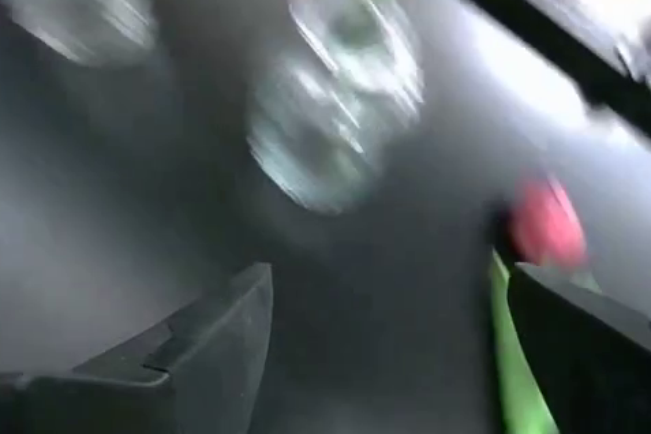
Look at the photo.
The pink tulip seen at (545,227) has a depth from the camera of 23.0 cm.
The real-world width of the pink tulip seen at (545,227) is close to 3.6 cm.
